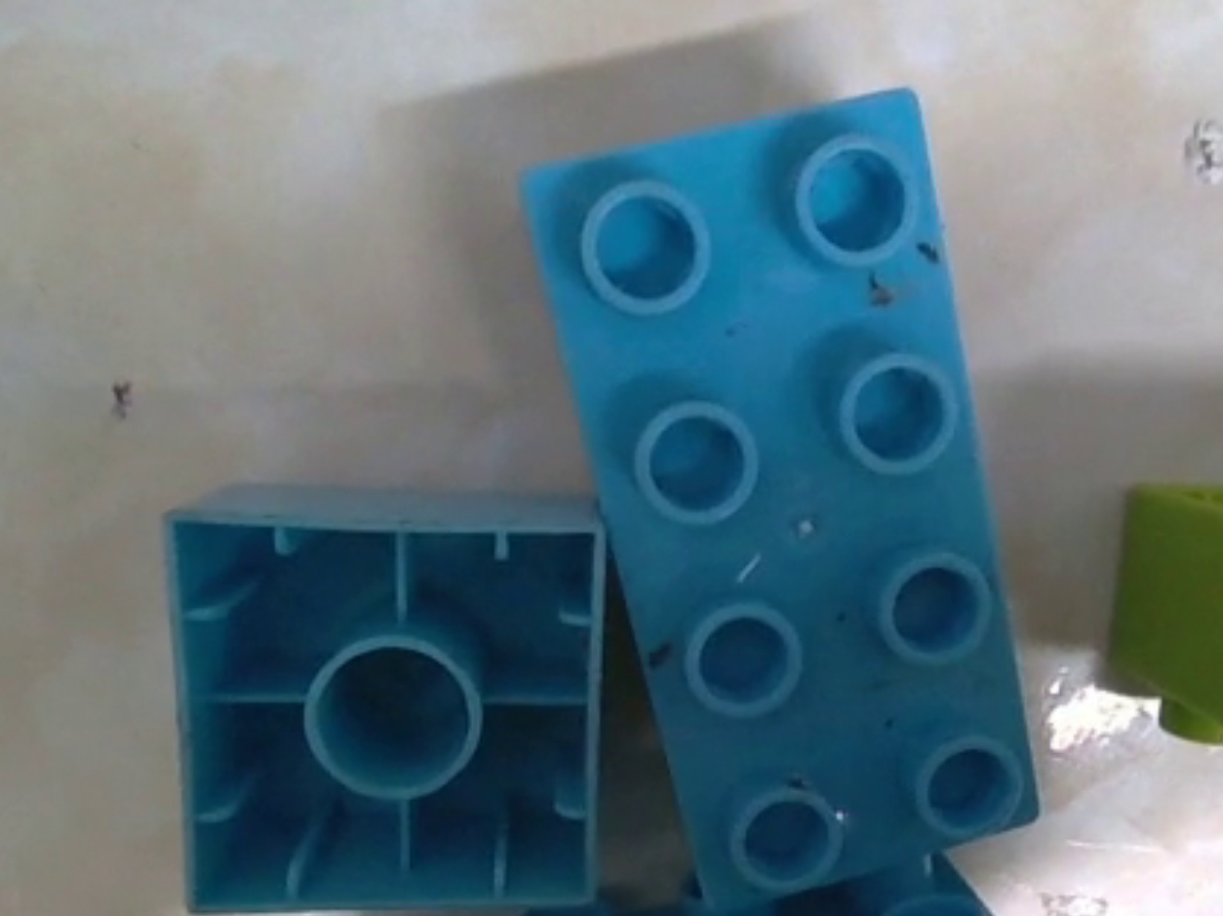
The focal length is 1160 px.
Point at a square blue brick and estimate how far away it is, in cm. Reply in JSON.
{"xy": [390, 703], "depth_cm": 9.6}
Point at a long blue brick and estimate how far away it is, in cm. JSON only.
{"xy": [797, 519], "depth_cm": 9.4}
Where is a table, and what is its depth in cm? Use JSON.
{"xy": [185, 168], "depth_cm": 9.8}
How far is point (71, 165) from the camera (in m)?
0.10
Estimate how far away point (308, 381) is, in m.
0.10
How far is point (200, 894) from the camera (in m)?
0.09
